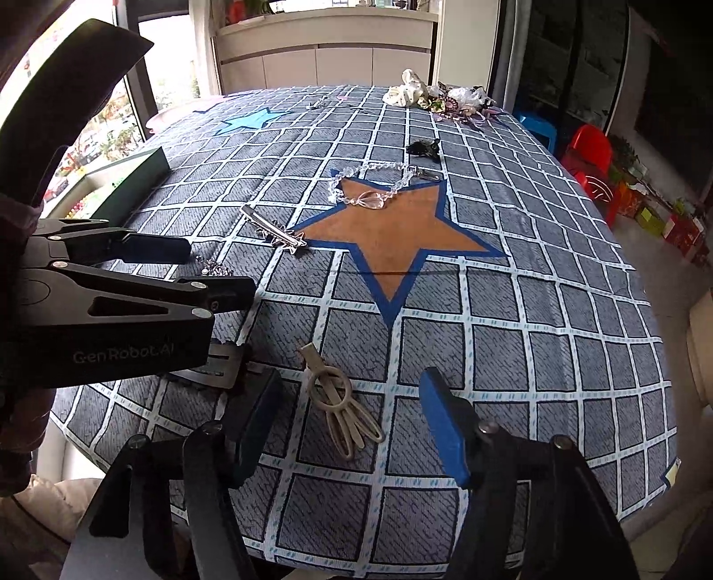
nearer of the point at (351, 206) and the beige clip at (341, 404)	The beige clip at (341, 404)
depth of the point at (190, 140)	32.2 cm
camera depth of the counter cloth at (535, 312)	14.4 cm
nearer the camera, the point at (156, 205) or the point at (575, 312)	The point at (575, 312)
